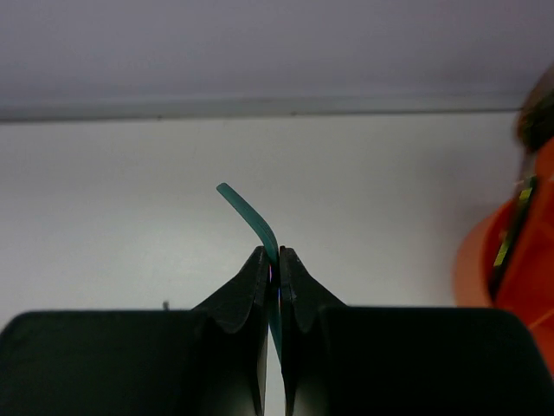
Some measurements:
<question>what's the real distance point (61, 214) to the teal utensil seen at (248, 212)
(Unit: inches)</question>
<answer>14.9</answer>
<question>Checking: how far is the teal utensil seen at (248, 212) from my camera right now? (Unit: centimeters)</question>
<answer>15.1</answer>
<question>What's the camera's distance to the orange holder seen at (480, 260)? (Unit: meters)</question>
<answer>0.256</answer>
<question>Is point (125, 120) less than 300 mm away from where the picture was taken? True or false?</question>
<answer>False.</answer>
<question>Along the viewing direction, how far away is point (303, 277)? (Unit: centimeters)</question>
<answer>10.3</answer>
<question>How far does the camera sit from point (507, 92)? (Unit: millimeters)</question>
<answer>382</answer>
